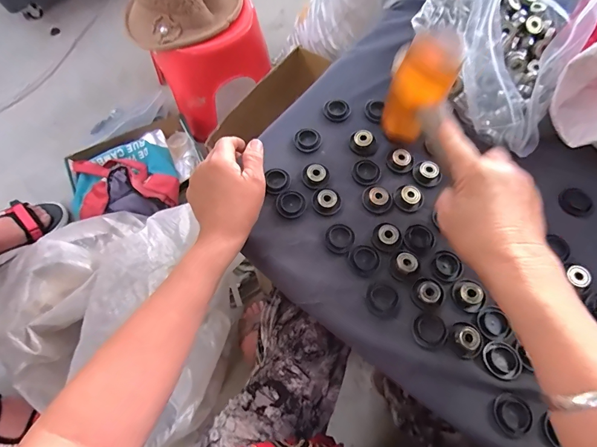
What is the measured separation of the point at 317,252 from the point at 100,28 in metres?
1.305

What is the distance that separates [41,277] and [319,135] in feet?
1.512

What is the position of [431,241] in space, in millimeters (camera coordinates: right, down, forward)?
(144, 20, 392)

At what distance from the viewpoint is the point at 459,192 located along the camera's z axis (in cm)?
29.4

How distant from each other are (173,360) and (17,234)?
803 millimetres

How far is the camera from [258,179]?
0.374m

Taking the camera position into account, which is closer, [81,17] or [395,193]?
[395,193]

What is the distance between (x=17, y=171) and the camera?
3.403 feet

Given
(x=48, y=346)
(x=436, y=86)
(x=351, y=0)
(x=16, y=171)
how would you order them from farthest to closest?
(x=16, y=171), (x=351, y=0), (x=48, y=346), (x=436, y=86)

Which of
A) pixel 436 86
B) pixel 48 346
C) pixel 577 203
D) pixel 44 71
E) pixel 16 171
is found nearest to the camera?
pixel 436 86

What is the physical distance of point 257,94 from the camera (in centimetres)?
85.9

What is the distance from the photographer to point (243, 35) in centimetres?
87.2

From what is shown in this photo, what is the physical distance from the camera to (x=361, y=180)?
42.6 cm

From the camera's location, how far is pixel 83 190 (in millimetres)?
875

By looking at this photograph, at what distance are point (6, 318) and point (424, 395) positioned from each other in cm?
57.6

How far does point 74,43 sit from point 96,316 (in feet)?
3.801

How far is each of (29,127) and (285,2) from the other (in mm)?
891

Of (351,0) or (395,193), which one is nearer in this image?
(395,193)

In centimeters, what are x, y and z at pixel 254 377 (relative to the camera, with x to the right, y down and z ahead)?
(-5.4, 18.9, 44.6)

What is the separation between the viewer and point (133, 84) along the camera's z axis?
1226mm

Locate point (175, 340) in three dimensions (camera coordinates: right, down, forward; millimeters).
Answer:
(-110, 104, 324)

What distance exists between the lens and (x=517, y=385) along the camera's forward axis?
33.2cm
